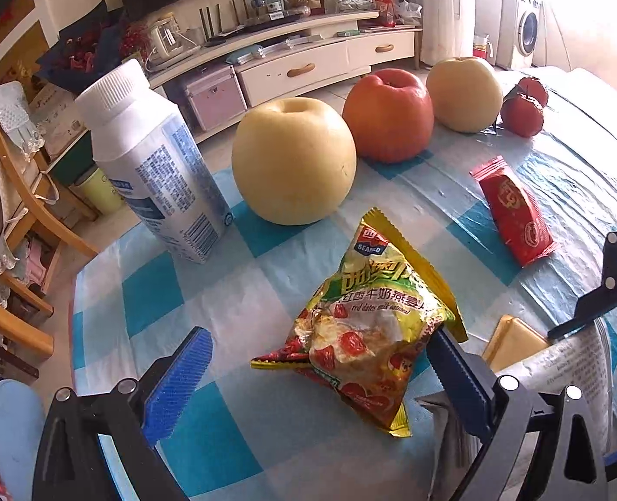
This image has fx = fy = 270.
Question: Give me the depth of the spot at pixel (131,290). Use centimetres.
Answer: I'd say 17.5 cm.

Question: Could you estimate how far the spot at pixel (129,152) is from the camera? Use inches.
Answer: Depth: 3.9 in.

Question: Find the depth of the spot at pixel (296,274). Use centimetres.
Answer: Around 15.8 cm.

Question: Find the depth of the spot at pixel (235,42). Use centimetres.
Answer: Around 81.4 cm.

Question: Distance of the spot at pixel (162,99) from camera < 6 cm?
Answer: Nope.

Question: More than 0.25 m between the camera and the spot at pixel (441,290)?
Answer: Nope.

